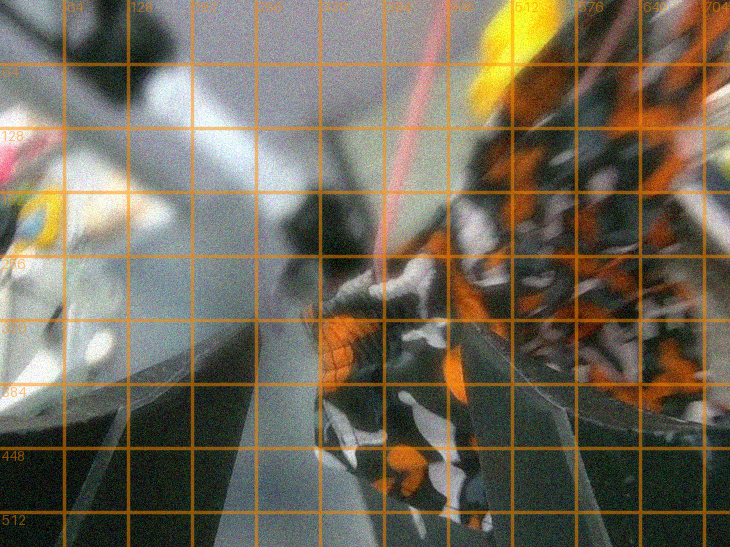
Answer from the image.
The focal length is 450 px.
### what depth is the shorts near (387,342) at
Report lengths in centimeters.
~15.9cm

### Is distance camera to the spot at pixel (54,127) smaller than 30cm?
nope

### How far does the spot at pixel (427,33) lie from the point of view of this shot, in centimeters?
~74.6cm

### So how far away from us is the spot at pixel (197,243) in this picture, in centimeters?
~79.7cm

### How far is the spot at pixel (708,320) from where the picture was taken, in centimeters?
~46.2cm

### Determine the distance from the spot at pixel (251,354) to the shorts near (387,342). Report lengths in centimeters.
~4.7cm

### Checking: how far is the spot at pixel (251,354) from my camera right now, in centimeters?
~14.0cm

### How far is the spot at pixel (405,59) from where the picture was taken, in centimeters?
~77.3cm

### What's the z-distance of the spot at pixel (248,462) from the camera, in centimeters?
~58.0cm

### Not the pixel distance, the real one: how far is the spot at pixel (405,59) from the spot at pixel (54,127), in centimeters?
~54.6cm

